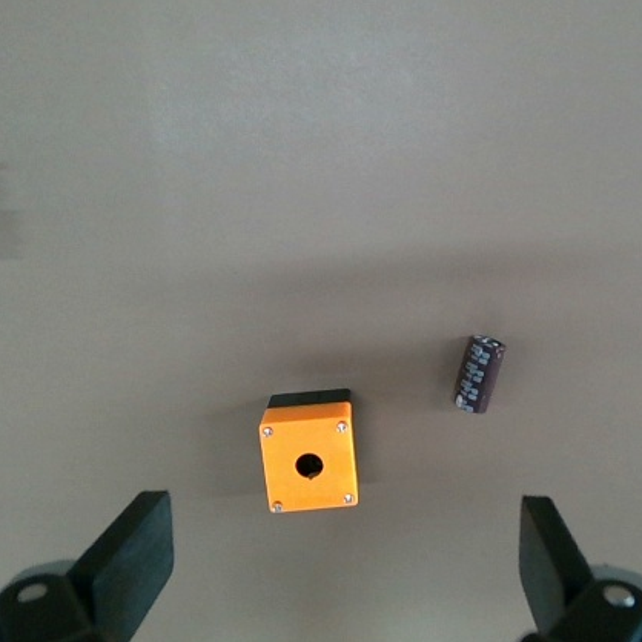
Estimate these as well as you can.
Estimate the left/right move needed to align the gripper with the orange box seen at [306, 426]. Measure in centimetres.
5.3 centimetres left.
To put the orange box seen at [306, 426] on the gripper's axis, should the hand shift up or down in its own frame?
Down.
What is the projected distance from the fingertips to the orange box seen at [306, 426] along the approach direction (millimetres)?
297 millimetres.
